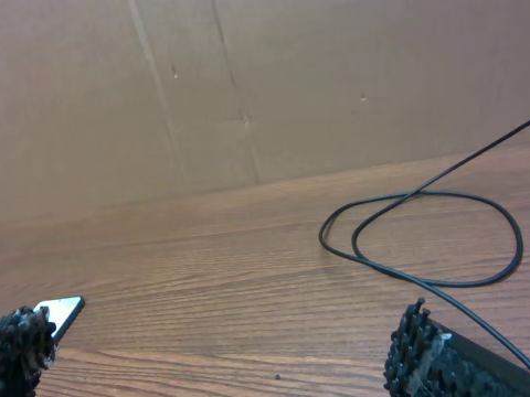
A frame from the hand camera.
Operator: From the tips of the fingers, how far is it to the phone at [64, 307]?
1) 257 mm 2) 153 mm 3) 434 mm
Robot: 3
